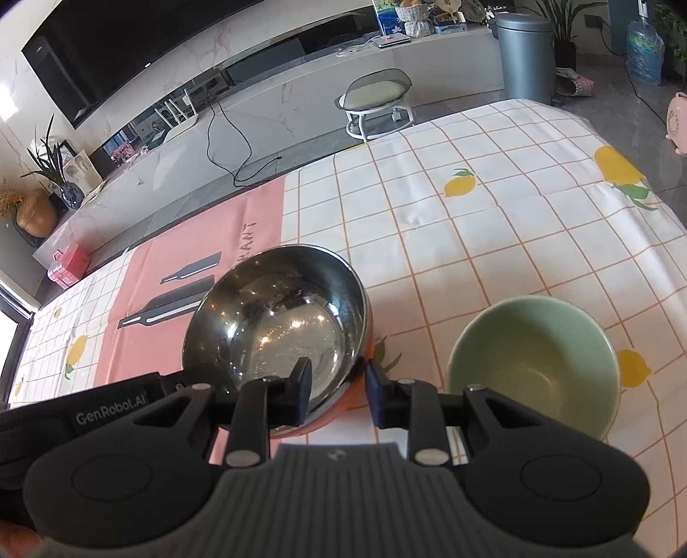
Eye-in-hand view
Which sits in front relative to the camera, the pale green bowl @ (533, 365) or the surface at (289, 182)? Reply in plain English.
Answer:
the pale green bowl @ (533, 365)
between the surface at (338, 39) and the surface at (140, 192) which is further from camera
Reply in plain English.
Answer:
My answer is the surface at (140, 192).
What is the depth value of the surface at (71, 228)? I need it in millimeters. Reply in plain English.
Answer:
Maybe 1427 millimeters.
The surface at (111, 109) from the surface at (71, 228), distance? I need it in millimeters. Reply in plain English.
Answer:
About 766 millimeters apart.
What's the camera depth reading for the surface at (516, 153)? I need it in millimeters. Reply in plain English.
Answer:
Maybe 288 millimeters.
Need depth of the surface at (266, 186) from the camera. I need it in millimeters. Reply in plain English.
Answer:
Maybe 402 millimeters.
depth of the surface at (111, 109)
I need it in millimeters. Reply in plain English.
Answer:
Depth: 1170 millimeters.
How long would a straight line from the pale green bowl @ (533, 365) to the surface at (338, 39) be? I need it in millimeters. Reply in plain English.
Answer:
It's about 1565 millimeters.
